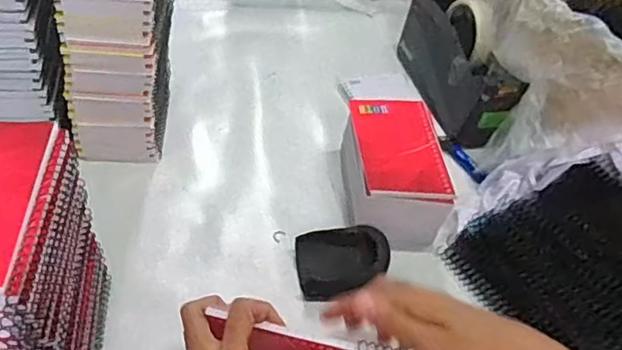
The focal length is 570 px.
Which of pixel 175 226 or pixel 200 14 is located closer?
pixel 175 226

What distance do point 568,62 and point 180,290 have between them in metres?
0.419

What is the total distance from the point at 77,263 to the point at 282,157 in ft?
0.992

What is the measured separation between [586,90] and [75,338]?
49.5 centimetres

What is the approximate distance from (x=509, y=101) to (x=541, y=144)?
7.5 centimetres

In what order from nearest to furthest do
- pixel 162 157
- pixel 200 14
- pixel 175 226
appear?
pixel 175 226, pixel 162 157, pixel 200 14

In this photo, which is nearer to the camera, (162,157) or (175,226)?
(175,226)

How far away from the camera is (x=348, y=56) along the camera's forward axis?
0.784m

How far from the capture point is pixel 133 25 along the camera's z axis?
50.0 cm

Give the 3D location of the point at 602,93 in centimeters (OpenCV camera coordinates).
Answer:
(25.7, -7.5, 56.9)

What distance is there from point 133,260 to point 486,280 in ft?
1.081

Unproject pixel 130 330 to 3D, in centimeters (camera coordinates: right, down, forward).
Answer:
(-15.7, 13.3, 47.3)

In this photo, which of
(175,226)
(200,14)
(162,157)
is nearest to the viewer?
(175,226)

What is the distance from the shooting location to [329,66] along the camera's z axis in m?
0.768

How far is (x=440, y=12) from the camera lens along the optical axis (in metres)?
0.734

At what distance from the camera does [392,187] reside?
21.53 inches

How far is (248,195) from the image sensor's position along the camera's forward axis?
61.2cm

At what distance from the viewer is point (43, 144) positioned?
1.146 ft

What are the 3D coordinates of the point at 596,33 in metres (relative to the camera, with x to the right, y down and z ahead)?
(0.255, -0.132, 0.575)

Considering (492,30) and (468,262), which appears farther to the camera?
(492,30)

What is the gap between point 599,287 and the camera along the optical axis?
569mm

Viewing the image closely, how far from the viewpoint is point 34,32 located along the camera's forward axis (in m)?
0.487

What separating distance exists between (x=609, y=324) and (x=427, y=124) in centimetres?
23.4
